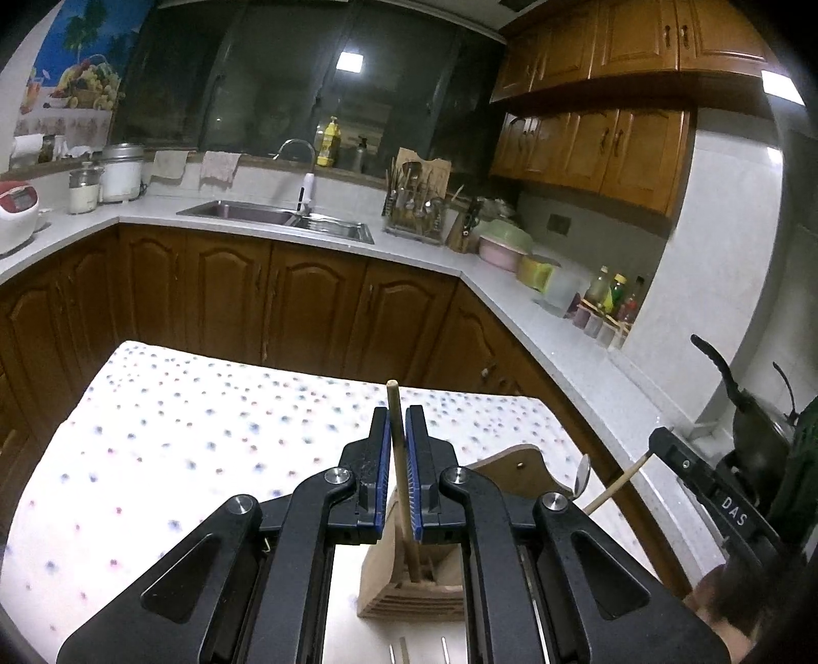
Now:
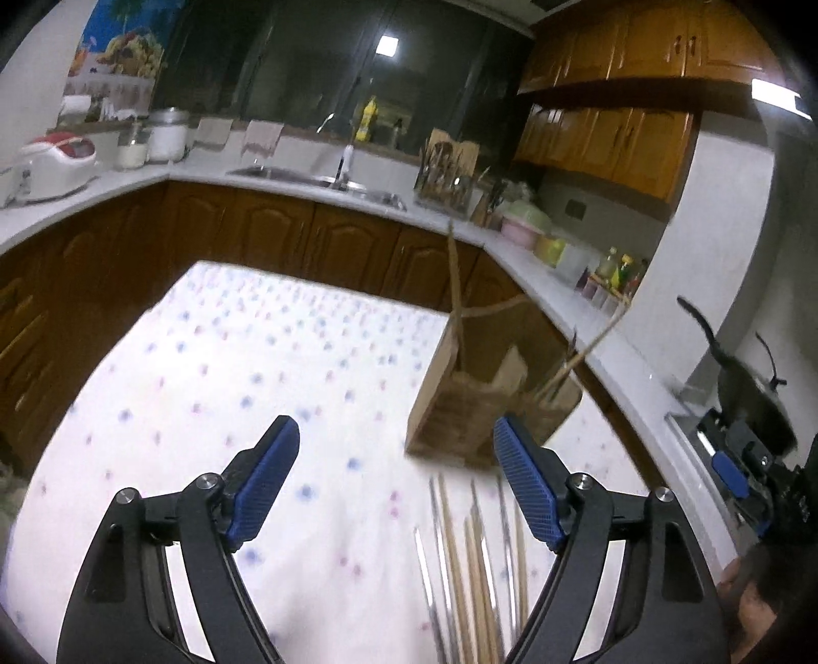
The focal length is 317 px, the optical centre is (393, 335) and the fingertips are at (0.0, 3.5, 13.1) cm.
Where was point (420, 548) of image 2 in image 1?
out of view
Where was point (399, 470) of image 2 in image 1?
[349, 638]
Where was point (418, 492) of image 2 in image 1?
[374, 663]
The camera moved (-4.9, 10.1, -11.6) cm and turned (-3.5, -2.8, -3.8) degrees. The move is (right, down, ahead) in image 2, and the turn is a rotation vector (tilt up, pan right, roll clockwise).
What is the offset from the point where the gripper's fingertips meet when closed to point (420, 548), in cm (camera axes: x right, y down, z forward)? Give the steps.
In image 1: out of view, so can't triangulate
Depth by eye ≈ 23.3 cm
Right of the camera ≈ 2.3 cm
Down from the camera ≈ 18.8 cm
Offset = (right, down, depth) - fingertips = (2.3, 18.8, 23.3) - (0.0, 3.5, 13.1) = (2.3, 15.3, 10.2) cm
Between the fingers? no
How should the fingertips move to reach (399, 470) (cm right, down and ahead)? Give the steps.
In image 1: (349, 638)
Lens distortion: too large to triangulate
Depth by eye ≈ 30.3 cm
Right of the camera ≈ 0.5 cm
Down from the camera ≈ 13.7 cm
Offset = (right, down, depth) - fingertips = (0.5, 13.7, 30.3) - (0.0, 3.5, 13.1) = (0.5, 10.2, 17.2) cm
Between the fingers? no
